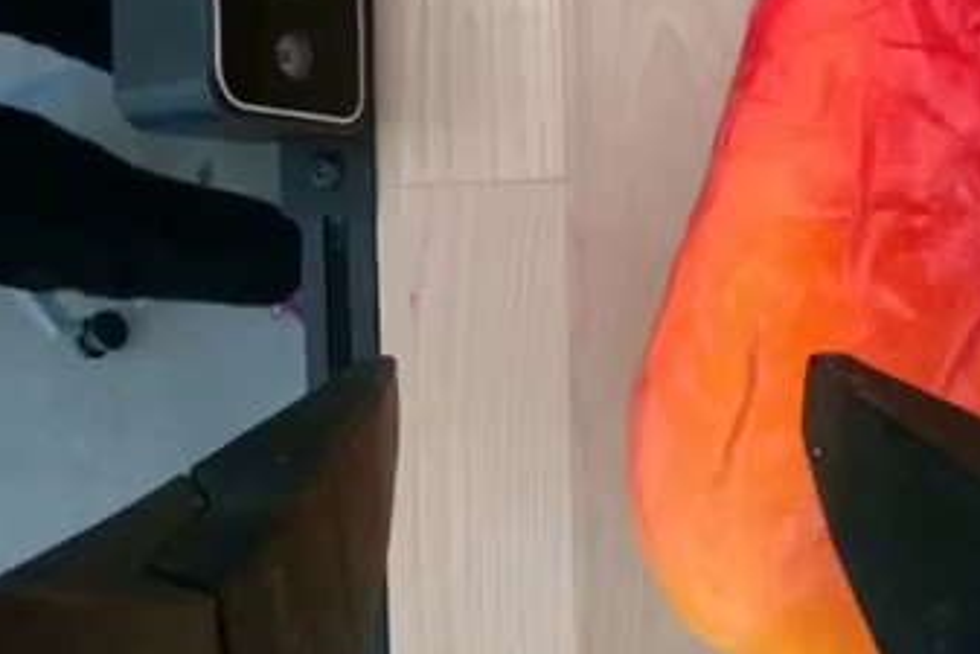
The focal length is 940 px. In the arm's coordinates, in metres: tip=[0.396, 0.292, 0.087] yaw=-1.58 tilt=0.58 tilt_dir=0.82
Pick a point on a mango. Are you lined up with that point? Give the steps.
Mango: pixel (868, 286)
Going straight down, the gripper lands at: (674, 371)
Error right in the picture ≈ 0.027 m
Error up in the picture ≈ 0.012 m
Picture right, in the arm's axes = (cos(yaw), sin(yaw)) = (cos(-1.58), sin(-1.58)) = (-0.009, -1.000)
Picture up, in the arm's axes = (-sin(yaw), cos(yaw)) = (1.000, -0.009)
Move = error right * picture right + error up * picture up = 0.027 * (-0.009, -1.000) + 0.012 * (1.000, -0.009) = (0.012, -0.027) m
Goal = tip + move = (0.396, 0.292) + (0.012, -0.027) = (0.408, 0.265) m
Distance to move = sqrt(0.012^2 + (-0.027)^2) = 0.030 m
Lined up (within 0.02 m)? 0.030 >= 0.02, so no
